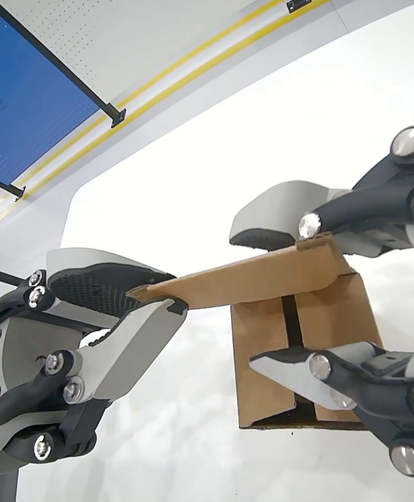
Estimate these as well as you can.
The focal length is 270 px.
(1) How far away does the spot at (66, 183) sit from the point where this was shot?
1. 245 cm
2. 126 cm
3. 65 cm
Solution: 1
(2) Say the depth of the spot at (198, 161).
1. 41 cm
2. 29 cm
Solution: 1
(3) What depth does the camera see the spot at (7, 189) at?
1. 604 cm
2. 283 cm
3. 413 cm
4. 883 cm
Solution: 2
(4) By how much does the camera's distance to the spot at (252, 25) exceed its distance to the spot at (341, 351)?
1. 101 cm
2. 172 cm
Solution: 2
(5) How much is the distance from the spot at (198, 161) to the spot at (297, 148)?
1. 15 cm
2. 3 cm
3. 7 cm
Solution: 1
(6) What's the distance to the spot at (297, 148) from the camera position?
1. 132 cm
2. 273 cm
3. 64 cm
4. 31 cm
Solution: 4
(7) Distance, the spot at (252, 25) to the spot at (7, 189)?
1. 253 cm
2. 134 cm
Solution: 1
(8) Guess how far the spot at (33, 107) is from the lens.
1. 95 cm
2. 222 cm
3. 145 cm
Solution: 2
